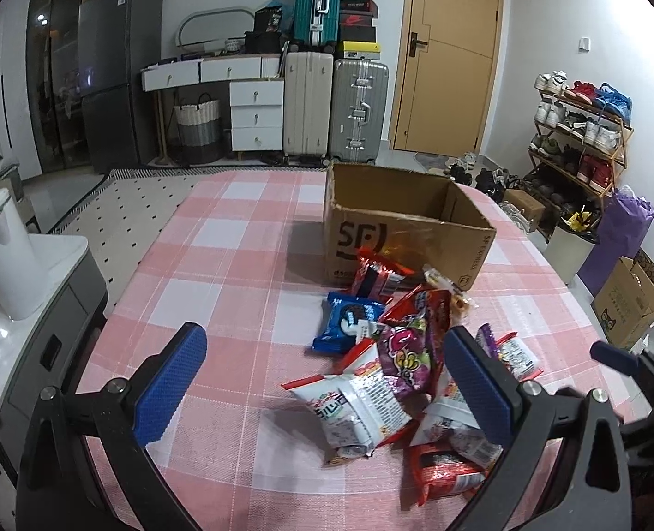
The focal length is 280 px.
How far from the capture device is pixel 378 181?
46.2 centimetres

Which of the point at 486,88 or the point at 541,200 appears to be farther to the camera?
the point at 486,88

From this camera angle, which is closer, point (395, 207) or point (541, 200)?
point (395, 207)

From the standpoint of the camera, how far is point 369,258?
0.329m

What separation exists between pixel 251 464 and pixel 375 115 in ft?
7.231

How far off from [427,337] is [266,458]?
0.612ft

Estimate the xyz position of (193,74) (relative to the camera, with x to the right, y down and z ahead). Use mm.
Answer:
(-939, -1310, 1481)

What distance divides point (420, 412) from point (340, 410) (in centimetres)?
9.5

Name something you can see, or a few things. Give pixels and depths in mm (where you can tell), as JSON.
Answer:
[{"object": "purple packet", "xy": [404, 347], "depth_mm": 248}, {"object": "pink checked tablecloth", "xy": [222, 241], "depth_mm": 434}, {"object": "blue cookie packet", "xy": [349, 322], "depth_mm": 291}, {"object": "shoe rack", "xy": [577, 140]}, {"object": "open cardboard box", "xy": [406, 227], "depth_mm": 318}, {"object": "white kettle", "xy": [0, 259]}]

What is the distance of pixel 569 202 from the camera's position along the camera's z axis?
140.9 cm

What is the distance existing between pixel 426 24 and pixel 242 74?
1.857 m

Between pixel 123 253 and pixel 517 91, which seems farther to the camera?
pixel 517 91

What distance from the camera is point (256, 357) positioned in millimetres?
284

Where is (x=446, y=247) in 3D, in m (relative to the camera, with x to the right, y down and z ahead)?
(0.148, -0.022, 0.329)

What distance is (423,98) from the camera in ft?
7.831

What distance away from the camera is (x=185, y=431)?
0.206 m

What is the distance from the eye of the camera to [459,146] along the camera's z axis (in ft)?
9.014

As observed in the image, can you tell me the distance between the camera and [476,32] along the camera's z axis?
6.079ft
